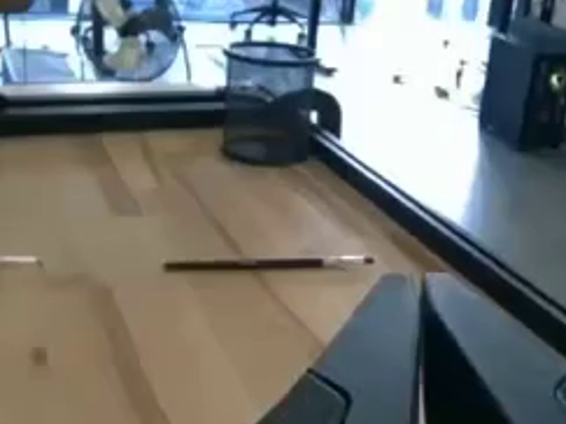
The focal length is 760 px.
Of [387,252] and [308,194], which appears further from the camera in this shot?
[308,194]

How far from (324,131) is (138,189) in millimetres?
207

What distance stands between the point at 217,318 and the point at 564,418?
0.396 meters

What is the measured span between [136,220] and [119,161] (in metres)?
0.128

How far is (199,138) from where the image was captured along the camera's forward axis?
76.1cm

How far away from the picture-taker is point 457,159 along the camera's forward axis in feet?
10.986

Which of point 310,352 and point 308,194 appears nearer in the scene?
point 310,352

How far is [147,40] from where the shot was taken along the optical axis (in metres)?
3.871

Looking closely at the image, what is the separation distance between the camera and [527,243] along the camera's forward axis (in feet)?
8.451

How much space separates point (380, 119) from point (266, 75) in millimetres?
3200

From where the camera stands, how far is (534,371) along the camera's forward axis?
0.239 ft

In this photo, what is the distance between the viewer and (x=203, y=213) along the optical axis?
59.1 cm

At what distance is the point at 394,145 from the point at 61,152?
288.5cm

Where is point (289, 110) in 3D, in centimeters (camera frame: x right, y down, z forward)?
(0.8, -9.3, 69.5)

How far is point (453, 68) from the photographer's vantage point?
14.393 feet

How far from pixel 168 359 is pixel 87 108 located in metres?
0.418

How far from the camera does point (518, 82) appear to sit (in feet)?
11.325

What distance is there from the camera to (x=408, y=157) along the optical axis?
3.344 metres

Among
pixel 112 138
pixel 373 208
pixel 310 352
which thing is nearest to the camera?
pixel 310 352

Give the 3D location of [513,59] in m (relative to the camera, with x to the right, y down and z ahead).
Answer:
(1.089, -0.721, 3.467)

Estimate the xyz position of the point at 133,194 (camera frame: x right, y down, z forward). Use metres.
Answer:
(-0.117, -0.015, 0.617)

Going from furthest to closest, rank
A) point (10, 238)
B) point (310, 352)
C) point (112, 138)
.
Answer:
point (112, 138) → point (10, 238) → point (310, 352)

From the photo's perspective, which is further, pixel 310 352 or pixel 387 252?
pixel 387 252
